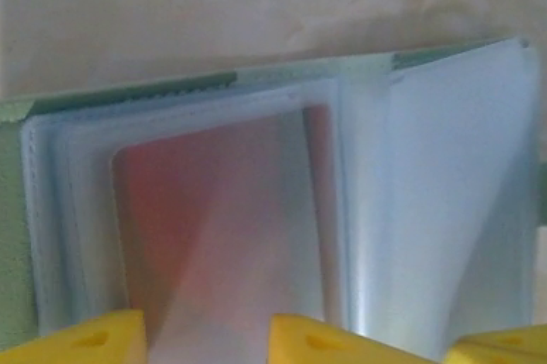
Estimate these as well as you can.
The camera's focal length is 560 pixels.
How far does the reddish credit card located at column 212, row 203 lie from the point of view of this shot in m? 0.106m
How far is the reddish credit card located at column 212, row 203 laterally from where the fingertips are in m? 0.001m to the right
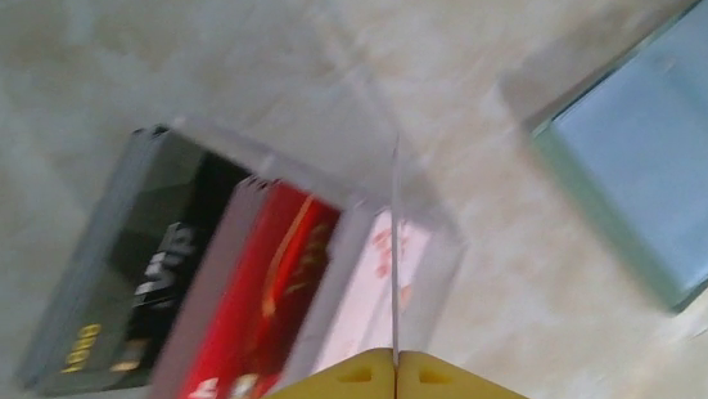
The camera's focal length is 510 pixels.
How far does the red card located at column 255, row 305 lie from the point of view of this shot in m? 0.176m
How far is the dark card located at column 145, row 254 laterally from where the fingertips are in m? 0.082m to the left
